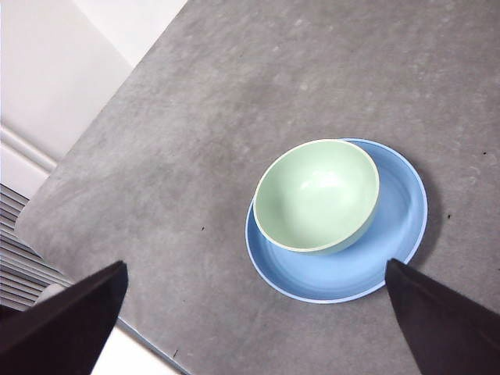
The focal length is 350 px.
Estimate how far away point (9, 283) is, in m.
1.307
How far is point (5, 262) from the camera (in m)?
1.266
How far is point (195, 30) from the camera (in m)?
0.824
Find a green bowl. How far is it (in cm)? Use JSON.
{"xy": [316, 195], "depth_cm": 42.2}
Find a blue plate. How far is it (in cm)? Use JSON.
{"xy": [342, 276], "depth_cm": 35.8}
